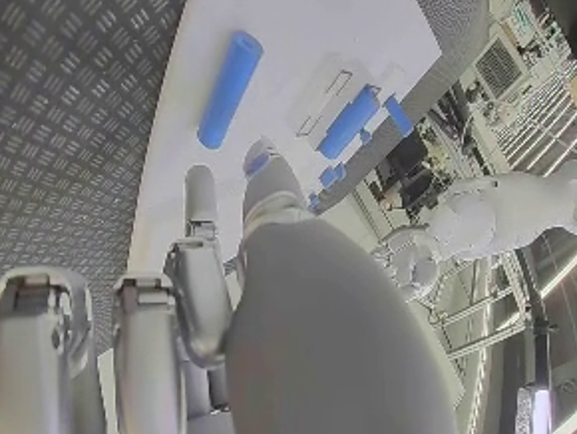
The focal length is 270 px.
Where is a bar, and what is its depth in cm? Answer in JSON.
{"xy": [229, 90], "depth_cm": 11.2}
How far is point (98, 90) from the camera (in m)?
0.090
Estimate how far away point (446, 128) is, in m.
0.682
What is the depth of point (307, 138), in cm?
21.3
